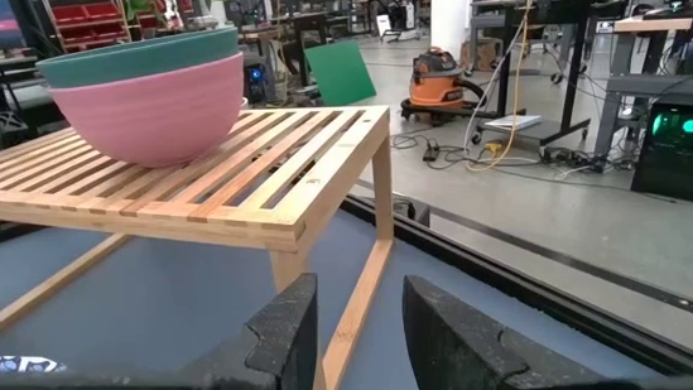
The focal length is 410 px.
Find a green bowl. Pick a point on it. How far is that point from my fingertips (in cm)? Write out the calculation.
Where the fingertips would meet: at (362, 289), depth: about 10.9 cm
Green bowl: at (120, 62), depth: about 26.9 cm
Forward = object depth - fingertip depth = 26.9 - 10.9 = 16.0 cm
Right of the fingertips: about -14.6 cm
Down from the fingertips: about -12.4 cm
Distance = sqrt(forward^2 + right^2 + down^2) = sqrt(16.0^2 + (-14.6)^2 + (-12.4)^2) = 25.0 cm
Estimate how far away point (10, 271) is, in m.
0.543
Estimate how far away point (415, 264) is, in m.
0.469
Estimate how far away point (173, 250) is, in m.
0.553
